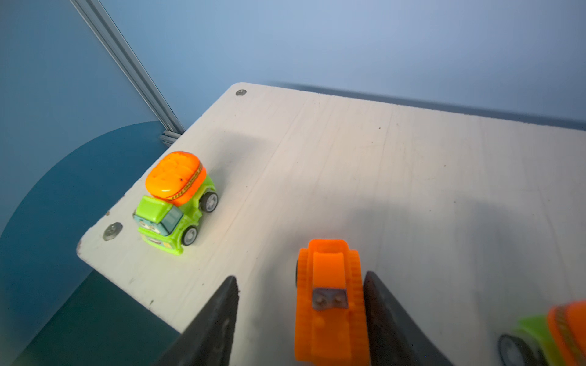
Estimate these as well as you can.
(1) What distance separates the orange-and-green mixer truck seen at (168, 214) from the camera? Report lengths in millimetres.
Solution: ~108 mm
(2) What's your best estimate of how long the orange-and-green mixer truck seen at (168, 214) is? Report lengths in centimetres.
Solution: ~5.3 cm
